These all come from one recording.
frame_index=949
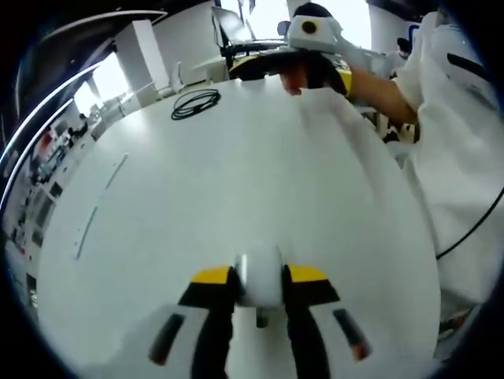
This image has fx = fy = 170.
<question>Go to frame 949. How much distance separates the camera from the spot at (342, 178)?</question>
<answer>0.187 m.</answer>
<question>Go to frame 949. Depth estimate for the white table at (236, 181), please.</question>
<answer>0.212 m.</answer>
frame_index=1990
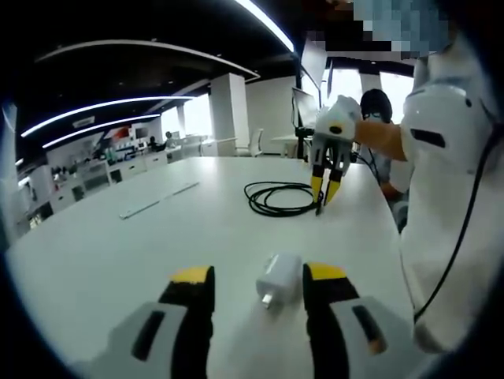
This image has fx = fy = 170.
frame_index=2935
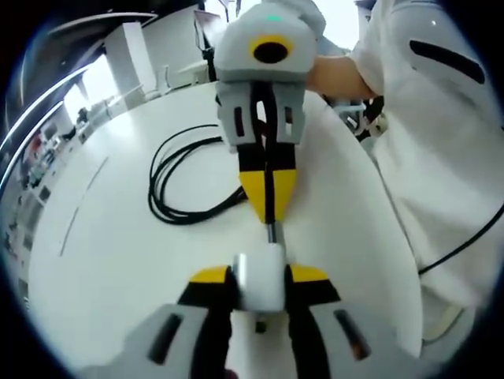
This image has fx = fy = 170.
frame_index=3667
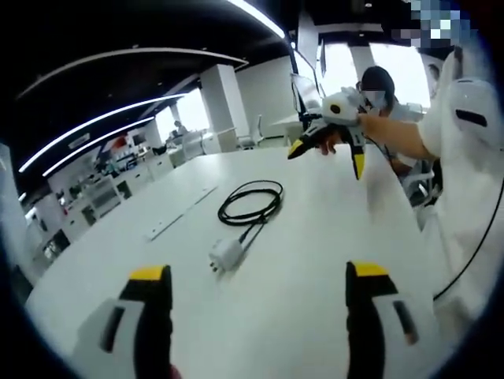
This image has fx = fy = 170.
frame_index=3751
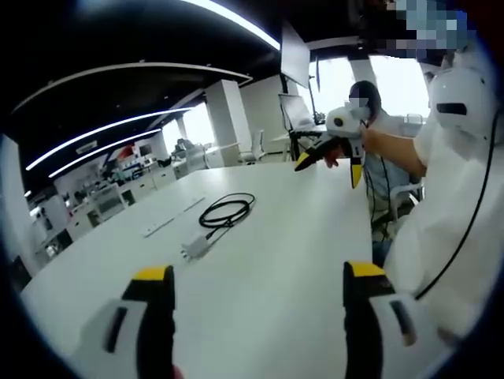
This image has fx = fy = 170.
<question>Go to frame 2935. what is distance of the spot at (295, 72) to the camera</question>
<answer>0.103 m.</answer>
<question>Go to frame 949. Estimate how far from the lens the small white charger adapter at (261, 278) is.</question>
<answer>0.100 m.</answer>
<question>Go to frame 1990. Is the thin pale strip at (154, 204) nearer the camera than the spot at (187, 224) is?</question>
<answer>No.</answer>
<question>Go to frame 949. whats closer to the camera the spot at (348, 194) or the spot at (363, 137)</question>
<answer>The spot at (348, 194).</answer>
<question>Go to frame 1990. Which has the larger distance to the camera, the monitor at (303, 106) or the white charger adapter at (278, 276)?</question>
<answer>The monitor.</answer>
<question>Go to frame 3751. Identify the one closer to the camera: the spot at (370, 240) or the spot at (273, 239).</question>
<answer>The spot at (370, 240).</answer>
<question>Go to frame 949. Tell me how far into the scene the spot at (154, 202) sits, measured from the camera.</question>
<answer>0.214 m.</answer>
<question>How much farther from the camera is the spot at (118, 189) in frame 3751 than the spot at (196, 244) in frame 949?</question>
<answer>1.462 m.</answer>
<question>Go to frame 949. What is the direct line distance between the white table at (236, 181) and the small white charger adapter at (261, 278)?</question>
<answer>0.134 m.</answer>
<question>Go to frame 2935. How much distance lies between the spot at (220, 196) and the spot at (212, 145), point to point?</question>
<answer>0.105 m.</answer>
